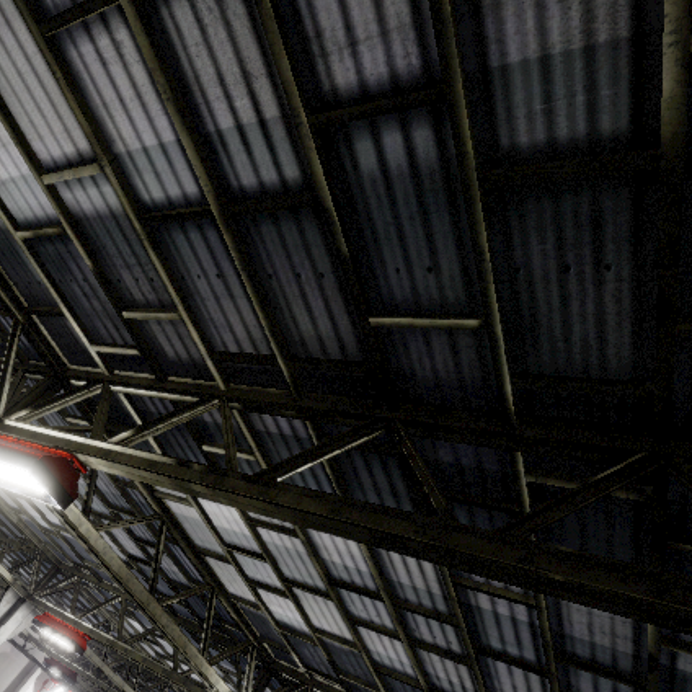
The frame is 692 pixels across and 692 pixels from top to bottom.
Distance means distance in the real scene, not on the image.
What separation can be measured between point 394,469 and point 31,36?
4494 millimetres

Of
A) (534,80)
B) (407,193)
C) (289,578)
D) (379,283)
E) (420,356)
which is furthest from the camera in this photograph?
(289,578)

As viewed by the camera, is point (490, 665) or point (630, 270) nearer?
point (630, 270)

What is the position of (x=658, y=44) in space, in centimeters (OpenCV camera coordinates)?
(133, -128, 217)

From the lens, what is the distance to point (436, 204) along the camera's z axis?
308 cm

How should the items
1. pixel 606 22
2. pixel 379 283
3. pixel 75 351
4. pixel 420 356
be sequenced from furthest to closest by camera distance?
pixel 75 351 → pixel 420 356 → pixel 379 283 → pixel 606 22

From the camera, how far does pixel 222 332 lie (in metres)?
4.83

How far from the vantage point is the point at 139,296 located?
5.10 metres

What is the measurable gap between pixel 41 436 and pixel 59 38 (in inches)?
153

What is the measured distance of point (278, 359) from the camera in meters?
4.59

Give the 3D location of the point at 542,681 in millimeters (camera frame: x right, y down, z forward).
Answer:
(2285, 3881, 6153)

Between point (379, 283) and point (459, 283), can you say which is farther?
point (379, 283)

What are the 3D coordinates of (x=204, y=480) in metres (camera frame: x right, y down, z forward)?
(-1.15, 1.09, 4.29)

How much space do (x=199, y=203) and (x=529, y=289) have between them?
2.49 meters

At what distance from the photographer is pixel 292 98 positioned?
3001 mm

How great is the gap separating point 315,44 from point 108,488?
27.8 ft

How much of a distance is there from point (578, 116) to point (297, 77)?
1.54 meters

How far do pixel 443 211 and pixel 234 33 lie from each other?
1.60m

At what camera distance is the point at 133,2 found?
3.09 metres

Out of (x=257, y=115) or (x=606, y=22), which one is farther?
(x=257, y=115)

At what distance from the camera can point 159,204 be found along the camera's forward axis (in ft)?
13.7

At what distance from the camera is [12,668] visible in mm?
28697

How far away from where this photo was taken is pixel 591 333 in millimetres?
3139
